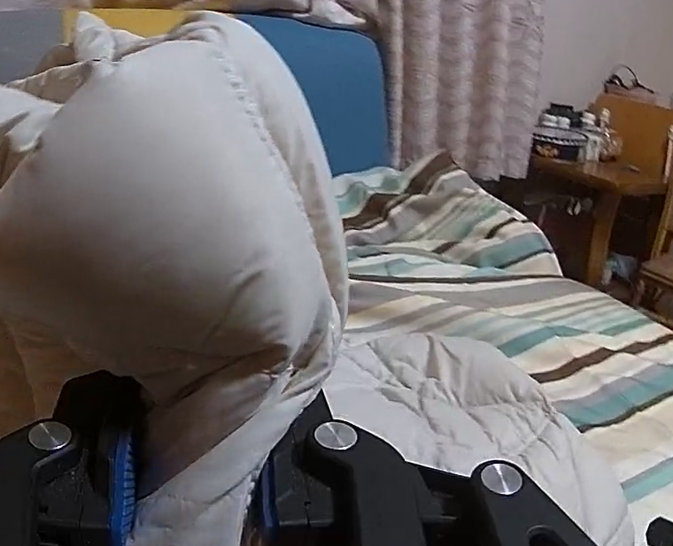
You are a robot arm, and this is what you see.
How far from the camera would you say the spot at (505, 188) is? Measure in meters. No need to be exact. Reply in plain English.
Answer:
From the viewpoint of this photo, the spot at (505, 188) is 1.9 m away.
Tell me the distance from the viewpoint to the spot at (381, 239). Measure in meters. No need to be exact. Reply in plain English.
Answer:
The spot at (381, 239) sits 1.1 m from the camera.
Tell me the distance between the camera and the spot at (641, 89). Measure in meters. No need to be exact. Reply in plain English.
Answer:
Seen from the camera, the spot at (641, 89) lies at a depth of 2.1 m.
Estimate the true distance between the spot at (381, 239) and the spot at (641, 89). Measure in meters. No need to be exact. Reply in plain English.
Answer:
A string stretched from the spot at (381, 239) to the spot at (641, 89) would measure 1.7 m.
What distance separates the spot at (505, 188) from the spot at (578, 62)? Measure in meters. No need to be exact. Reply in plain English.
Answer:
The vector from the spot at (505, 188) to the spot at (578, 62) has a length of 0.7 m.
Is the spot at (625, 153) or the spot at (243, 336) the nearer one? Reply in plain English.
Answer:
Between the spot at (625, 153) and the spot at (243, 336), the one more in the foreground is the spot at (243, 336).
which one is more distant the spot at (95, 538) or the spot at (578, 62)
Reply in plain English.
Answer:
Of the spot at (95, 538) and the spot at (578, 62), the more remote from the camera is the spot at (578, 62).
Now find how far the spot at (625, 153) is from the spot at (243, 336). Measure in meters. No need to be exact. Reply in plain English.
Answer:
The distance from the spot at (243, 336) to the spot at (625, 153) is 2.3 m.
